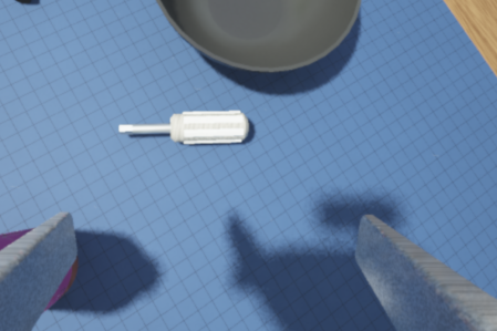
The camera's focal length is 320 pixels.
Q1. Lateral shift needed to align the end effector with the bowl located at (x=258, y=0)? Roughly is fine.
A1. 4 centimetres right

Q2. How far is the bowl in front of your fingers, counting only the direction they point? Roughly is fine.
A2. about 23 centimetres

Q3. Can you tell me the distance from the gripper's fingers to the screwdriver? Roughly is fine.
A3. about 15 centimetres

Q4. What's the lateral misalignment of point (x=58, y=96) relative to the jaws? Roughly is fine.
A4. 13 centimetres left

